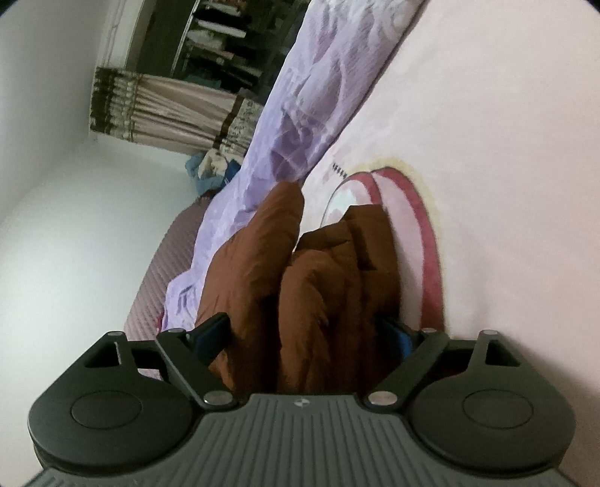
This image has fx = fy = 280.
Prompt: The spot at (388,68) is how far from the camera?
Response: The scene depth at the spot at (388,68) is 265 mm.

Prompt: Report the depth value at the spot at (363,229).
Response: The distance between the camera and the spot at (363,229) comes out to 172 mm.

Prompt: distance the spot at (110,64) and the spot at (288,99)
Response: distance from the spot at (110,64) to the spot at (288,99) is roughly 2928 mm

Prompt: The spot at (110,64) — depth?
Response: The camera is separated from the spot at (110,64) by 1847 mm.

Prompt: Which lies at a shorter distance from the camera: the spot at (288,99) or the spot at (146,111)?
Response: The spot at (288,99) and the spot at (146,111) differ in depth, and the closer of them is the spot at (288,99).

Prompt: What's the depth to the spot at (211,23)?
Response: The range from the camera to the spot at (211,23) is 2014 mm.

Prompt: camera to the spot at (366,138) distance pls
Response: From the viewpoint of this photo, the spot at (366,138) is 269 mm away.

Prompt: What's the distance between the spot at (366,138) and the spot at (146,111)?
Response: In the real scene, the spot at (366,138) and the spot at (146,111) are separated by 2787 mm, point to point.

